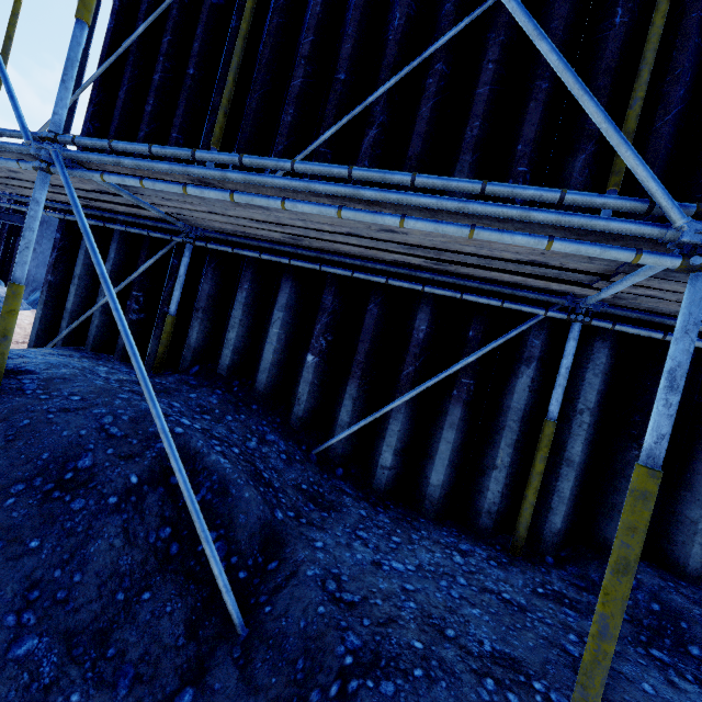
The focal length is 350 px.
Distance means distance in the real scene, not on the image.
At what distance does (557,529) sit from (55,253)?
6.62 meters

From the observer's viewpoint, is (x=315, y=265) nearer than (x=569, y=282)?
No

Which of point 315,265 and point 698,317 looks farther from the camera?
point 315,265

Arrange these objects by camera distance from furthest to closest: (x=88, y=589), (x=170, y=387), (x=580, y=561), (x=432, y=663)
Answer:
(x=170, y=387)
(x=580, y=561)
(x=88, y=589)
(x=432, y=663)

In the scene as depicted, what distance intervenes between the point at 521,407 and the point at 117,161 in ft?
11.9

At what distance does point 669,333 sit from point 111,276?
19.2 ft

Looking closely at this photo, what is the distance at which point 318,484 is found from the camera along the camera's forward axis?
3.17m

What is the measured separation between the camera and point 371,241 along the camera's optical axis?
282cm

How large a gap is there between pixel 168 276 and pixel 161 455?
251cm

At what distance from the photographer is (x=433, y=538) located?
290cm

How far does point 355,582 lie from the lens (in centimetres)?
212

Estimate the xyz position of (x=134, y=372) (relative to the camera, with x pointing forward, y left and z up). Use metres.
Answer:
(3.94, 2.43, -0.24)

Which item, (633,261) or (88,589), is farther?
(88,589)

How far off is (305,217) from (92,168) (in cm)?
175

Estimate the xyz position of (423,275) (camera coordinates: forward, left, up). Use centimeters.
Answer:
(326, -68, 70)

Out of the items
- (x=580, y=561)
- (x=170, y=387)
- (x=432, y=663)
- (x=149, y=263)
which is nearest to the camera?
(x=432, y=663)

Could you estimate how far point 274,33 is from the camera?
4.01 m

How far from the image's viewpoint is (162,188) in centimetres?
225

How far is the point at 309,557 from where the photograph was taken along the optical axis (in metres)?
2.25

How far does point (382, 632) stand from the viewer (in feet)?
5.93

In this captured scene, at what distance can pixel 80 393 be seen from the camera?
281cm

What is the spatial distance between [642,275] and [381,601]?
236 cm

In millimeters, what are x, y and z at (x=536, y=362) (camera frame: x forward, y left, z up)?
(3086, -1635, -101)
